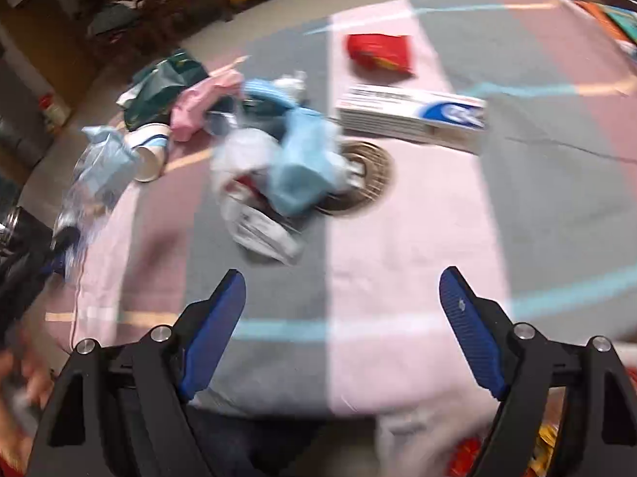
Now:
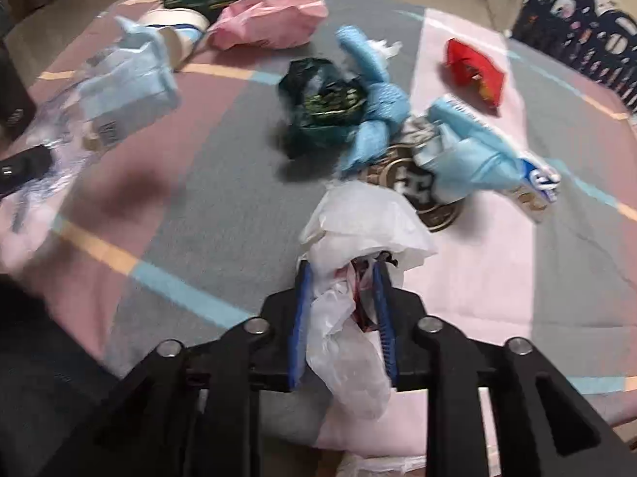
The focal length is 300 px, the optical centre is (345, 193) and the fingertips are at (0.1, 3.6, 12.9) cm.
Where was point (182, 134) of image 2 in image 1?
[177, 217]
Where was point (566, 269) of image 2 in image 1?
[524, 178]
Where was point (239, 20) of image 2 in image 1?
[183, 116]
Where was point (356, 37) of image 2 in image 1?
[258, 86]
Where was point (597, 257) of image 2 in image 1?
[560, 152]
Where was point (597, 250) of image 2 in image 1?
[556, 145]
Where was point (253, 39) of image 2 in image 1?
[201, 124]
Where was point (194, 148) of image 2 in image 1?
[188, 223]
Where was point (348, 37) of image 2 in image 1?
[252, 90]
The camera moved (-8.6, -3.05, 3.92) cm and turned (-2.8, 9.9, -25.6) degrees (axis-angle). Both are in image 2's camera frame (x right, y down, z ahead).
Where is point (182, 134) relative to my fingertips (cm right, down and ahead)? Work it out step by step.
Same point in image 1: (177, 217)
Lens distortion: too large to triangulate
Depth ≈ 22.5 cm
Right of the camera ≈ -14.0 cm
Down from the camera ≈ -5.1 cm
From the fingertips = (right, down, depth) - fingertips = (-14.0, -5.1, 22.5) - (0.1, 3.6, 12.9) = (-14.1, -8.7, 9.6) cm
Between the fingers? no
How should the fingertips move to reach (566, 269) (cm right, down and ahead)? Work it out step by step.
Same point in image 1: (524, 178)
Lens distortion: too large to triangulate
Depth ≈ 19.9 cm
Right of the camera ≈ 19.0 cm
Down from the camera ≈ 6.5 cm
From the fingertips = (right, down, depth) - fingertips = (19.0, 6.5, 19.9) - (0.1, 3.6, 12.9) = (18.9, 2.9, 7.0) cm
Between the fingers? no
